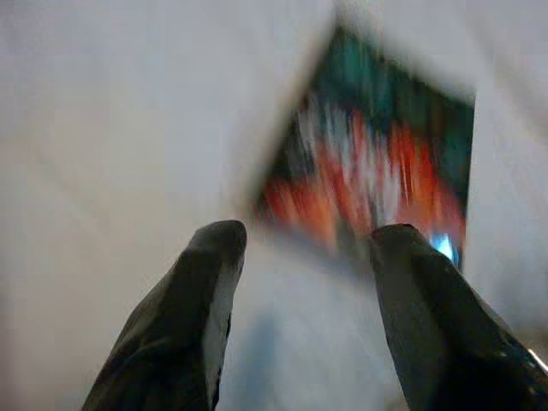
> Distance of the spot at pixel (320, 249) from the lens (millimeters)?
205 millimeters
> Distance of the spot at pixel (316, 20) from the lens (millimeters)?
296 millimeters
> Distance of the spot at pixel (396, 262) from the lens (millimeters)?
81 millimeters
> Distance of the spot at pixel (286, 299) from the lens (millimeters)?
193 millimeters
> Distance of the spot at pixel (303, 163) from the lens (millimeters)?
220 millimeters
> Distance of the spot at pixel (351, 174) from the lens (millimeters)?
227 millimeters
